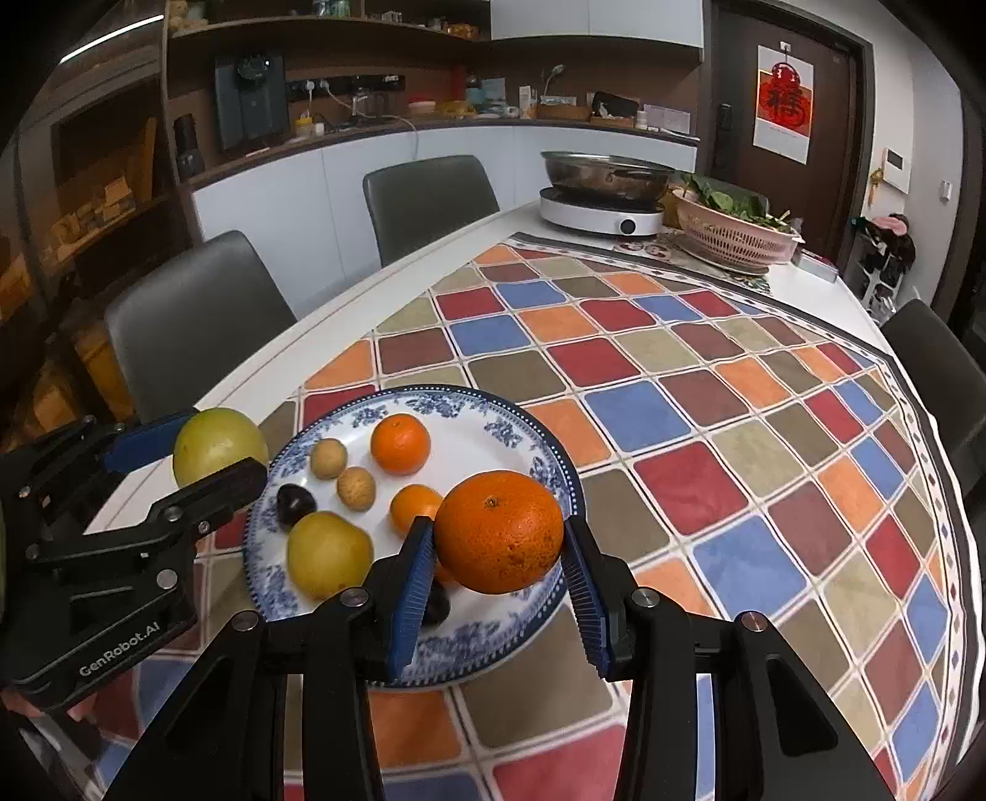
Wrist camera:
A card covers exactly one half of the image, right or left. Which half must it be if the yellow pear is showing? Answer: right
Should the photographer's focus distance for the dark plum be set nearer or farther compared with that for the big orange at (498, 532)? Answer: farther
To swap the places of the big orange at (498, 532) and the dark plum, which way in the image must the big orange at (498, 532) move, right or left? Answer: left
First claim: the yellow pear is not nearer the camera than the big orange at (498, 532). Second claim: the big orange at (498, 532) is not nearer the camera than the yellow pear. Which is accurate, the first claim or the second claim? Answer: the first claim
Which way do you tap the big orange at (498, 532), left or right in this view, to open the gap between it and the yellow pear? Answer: right
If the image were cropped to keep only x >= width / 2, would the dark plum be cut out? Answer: yes
